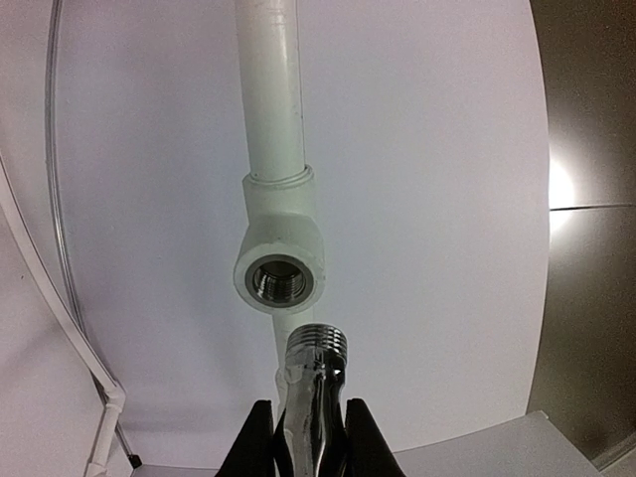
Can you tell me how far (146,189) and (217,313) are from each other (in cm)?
23.4

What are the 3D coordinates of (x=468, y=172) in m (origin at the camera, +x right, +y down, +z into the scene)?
(0.271, -0.115, 0.539)

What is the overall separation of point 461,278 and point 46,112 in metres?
0.78

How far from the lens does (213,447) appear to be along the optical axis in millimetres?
598

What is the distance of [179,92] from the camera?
478mm

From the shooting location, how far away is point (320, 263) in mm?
140

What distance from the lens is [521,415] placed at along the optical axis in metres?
0.66

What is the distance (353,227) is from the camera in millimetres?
539

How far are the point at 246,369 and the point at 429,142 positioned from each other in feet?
1.63

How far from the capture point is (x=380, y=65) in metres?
0.50

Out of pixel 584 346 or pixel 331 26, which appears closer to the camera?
pixel 331 26

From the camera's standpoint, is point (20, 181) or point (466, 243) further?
point (466, 243)

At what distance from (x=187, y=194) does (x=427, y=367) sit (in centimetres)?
52.9

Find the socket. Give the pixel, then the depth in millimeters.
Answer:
[280,280], 142 millimeters

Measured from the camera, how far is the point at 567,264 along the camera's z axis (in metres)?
0.64

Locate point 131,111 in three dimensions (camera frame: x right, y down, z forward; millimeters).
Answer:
(-289, -205, 475)

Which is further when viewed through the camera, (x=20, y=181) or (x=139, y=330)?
(x=139, y=330)

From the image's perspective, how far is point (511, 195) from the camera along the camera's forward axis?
554 mm

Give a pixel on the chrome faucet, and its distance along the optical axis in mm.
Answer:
(316, 373), 93 mm
